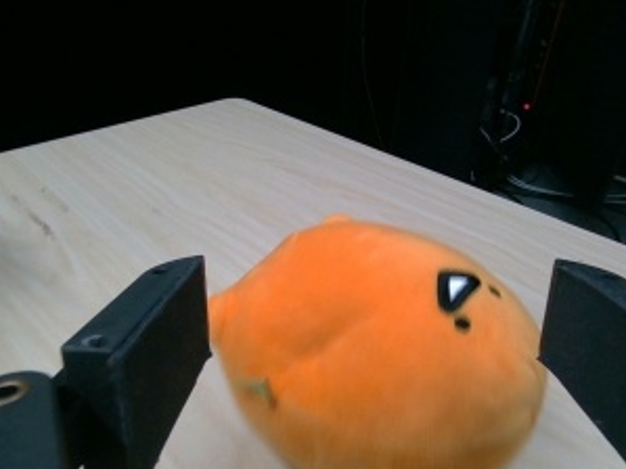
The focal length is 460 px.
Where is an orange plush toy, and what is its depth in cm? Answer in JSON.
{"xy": [375, 338], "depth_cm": 16.5}
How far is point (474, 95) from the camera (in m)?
1.506
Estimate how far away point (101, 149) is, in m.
0.509
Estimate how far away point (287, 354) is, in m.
0.174
